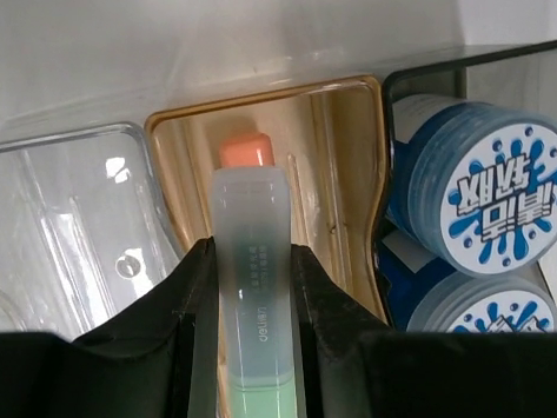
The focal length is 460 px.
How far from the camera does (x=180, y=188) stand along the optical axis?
0.22 metres

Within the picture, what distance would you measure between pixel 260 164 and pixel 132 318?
126 mm

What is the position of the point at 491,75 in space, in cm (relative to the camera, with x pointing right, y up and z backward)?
(10.3, 6.4, -22.0)

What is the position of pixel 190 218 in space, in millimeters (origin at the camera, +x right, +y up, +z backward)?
(-43, -5, -228)

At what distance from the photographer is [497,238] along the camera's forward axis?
0.17 meters

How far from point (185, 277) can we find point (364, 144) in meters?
0.10

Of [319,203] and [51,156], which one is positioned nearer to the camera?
[51,156]

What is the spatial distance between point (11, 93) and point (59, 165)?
0.119ft

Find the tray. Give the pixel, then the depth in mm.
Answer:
[167,184], 219 mm

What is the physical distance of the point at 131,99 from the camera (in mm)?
208

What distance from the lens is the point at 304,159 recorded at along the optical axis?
0.22m

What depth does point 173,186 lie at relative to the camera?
0.726 feet

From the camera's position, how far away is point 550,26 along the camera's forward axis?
228 millimetres

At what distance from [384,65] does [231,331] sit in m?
0.14

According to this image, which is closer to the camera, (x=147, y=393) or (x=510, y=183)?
(x=147, y=393)

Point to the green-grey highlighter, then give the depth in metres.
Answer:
(249, 219), 0.139 metres

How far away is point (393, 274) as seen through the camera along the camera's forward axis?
217 millimetres

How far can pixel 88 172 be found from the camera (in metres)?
0.22

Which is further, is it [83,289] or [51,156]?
[83,289]

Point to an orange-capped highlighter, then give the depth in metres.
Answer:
(246,152), 0.204 metres
